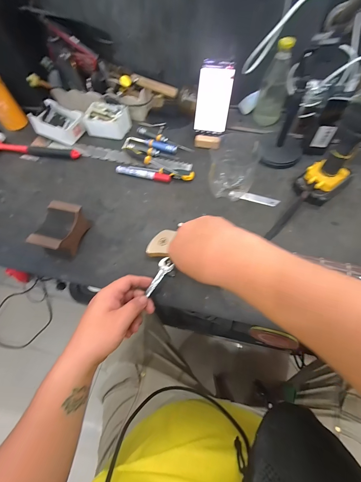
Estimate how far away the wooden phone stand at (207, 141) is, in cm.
54.6
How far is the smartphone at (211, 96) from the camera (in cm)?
52.0
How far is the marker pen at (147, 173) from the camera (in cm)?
51.7
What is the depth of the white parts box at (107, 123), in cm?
58.4
